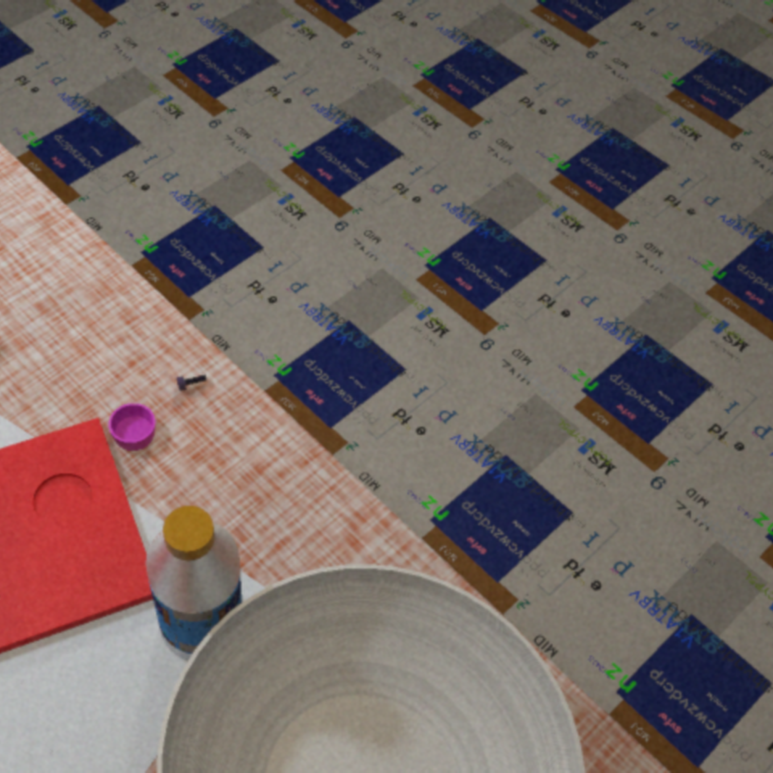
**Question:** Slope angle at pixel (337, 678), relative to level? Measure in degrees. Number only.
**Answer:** 39

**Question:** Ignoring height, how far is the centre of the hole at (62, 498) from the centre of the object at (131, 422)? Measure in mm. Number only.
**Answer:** 78

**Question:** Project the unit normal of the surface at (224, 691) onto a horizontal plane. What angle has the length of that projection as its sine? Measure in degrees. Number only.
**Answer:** 50

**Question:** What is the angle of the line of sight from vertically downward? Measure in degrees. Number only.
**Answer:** 35

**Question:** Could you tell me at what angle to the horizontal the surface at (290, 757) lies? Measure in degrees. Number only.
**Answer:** 0

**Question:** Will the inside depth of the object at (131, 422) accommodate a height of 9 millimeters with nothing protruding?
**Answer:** Yes.

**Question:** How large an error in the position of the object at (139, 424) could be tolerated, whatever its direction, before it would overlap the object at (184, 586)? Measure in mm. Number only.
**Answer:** 118

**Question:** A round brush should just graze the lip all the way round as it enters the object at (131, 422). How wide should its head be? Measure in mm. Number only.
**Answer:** 32

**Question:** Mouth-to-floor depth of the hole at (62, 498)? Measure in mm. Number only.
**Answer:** 4

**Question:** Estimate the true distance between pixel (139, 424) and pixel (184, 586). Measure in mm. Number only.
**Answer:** 219

